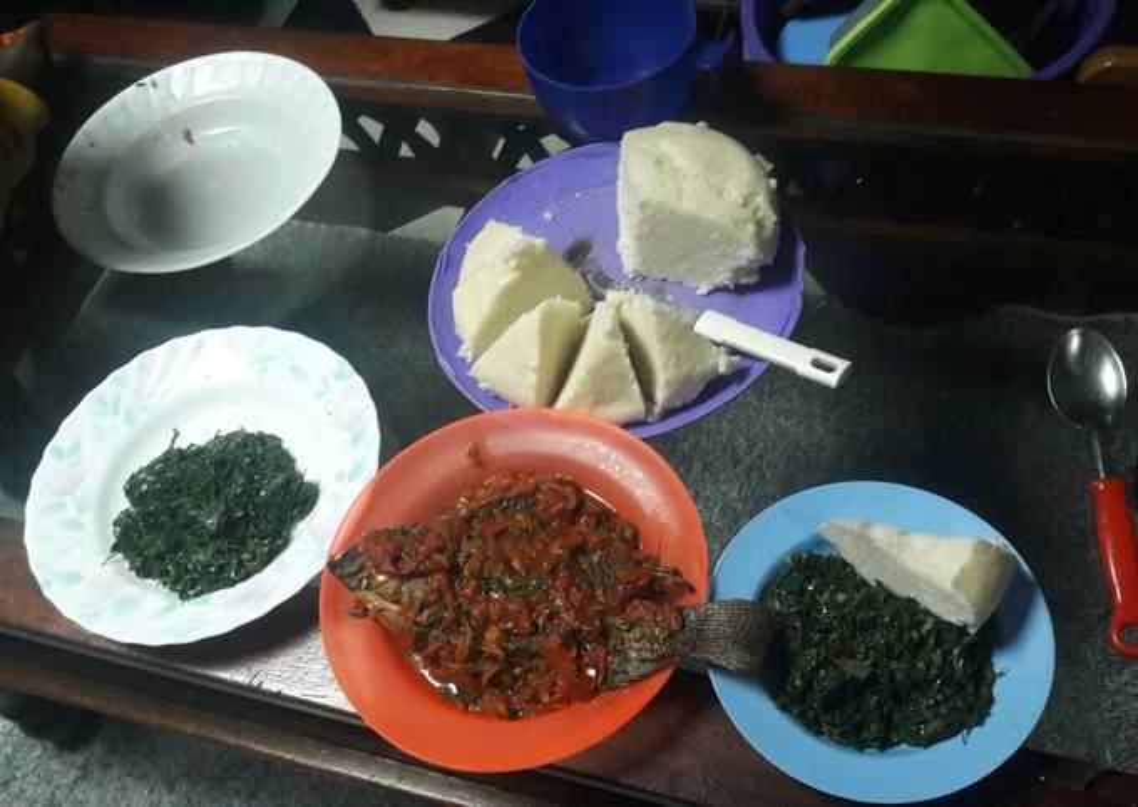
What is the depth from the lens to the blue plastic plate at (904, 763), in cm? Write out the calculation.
Opposite edges: (708, 673), (1053, 671)
Real size across the view ≈ 27.9 cm
Size in the image = sqrt((1053 - 708)^2 + (673 - 671)^2) = 345 px
Focal length ≈ 900 px
Depth = focal length * real size / size in the image = 900 * 27.9 / 345 = 72.8 cm
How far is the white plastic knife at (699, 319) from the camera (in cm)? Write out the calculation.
Opposite edges: (563, 253), (842, 384)
Real size across the view ≈ 28.0 cm
Size in the image = sqrt((842 - 563)^2 + (384 - 253)^2) = 308 px
Depth = focal length * real size / size in the image = 900 * 28.0 / 308 = 81.8 cm
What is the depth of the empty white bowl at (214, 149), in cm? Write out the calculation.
Opposite edges: (58, 231), (333, 93)
Real size across the view ≈ 34.4 cm
Size in the image = sqrt((333 - 58)^2 + (231 - 93)^2) = 308 px
Depth = focal length * real size / size in the image = 900 * 34.4 / 308 = 100.5 cm
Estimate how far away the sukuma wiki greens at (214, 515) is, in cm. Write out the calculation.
Opposite edges: (133, 573), (287, 448)
Real size across the view ≈ 18.9 cm
Size in the image = sqrt((287 - 133)^2 + (573 - 448)^2) = 198 px
Depth = focal length * real size / size in the image = 900 * 18.9 / 198 = 85.9 cm
